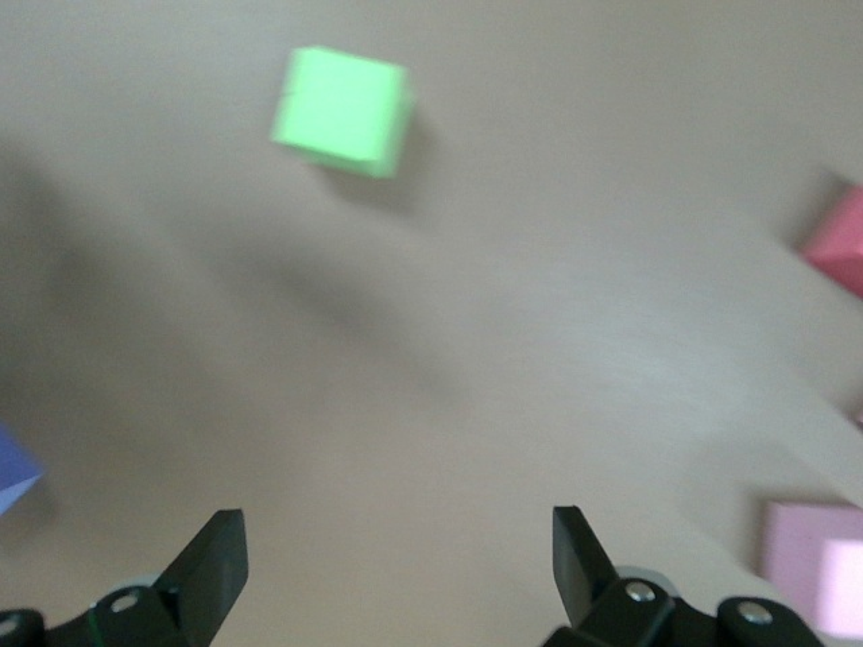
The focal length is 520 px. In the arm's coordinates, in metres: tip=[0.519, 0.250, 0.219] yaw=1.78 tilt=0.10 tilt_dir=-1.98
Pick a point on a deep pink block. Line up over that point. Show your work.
Deep pink block: pixel (834, 250)
Where the gripper would land: (442, 388)
Offset right in the picture ~ 0.256 m
Offset up in the picture ~ 0.096 m
Picture right, in the arm's axes = (cos(yaw), sin(yaw)) = (cos(1.78), sin(1.78)) = (-0.208, 0.978)
Picture up, in the arm's axes = (-sin(yaw), cos(yaw)) = (-0.978, -0.208)
Move = offset right * picture right + offset up * picture up = 0.256 * (-0.208, 0.978) + 0.096 * (-0.978, -0.208) = (-0.147, 0.230) m
Target = tip + move = (0.519, 0.250) + (-0.147, 0.230) = (0.372, 0.480) m
Distance to move = sqrt((-0.147)**2 + 0.230**2) = 0.273 m
Lined up before moving (within 0.02 m)? 0.273 >= 0.02, so no
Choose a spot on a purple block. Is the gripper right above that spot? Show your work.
Purple block: pixel (807, 538)
Where the gripper would land: (442, 388)
Offset right in the picture ~ 0.244 m
Offset up in the picture ~ -0.094 m
Picture right, in the arm's axes = (cos(yaw), sin(yaw)) = (cos(1.78), sin(1.78)) = (-0.208, 0.978)
Picture up, in the arm's axes = (-sin(yaw), cos(yaw)) = (-0.978, -0.208)
Move = offset right * picture right + offset up * picture up = 0.244 * (-0.208, 0.978) + (-0.094) * (-0.978, -0.208) = (0.041, 0.258) m
Target = tip + move = (0.519, 0.250) + (0.041, 0.258) = (0.560, 0.508) m
Distance to move = sqrt(0.041**2 + 0.258**2) = 0.261 m
Lined up (within 0.02 m)? 0.261 >= 0.02, so no
